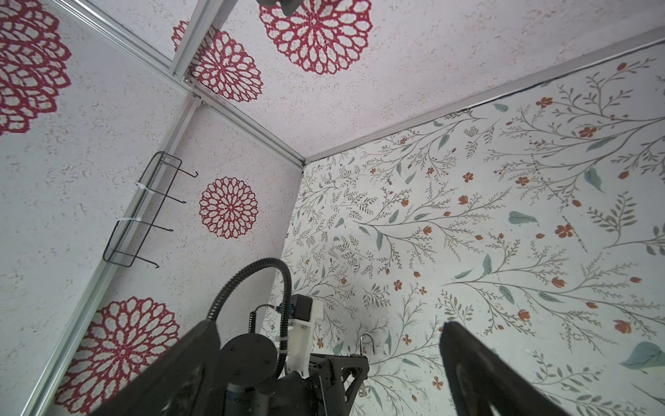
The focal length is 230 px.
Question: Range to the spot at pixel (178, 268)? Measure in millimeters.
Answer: 585 millimeters

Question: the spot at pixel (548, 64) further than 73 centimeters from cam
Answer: No

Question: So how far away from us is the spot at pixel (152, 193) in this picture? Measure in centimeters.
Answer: 53.2 centimeters

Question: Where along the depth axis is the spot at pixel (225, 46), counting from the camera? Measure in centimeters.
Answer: 51.5 centimeters

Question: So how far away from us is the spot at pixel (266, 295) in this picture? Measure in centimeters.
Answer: 74.2 centimeters

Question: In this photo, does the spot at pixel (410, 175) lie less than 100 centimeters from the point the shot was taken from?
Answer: Yes

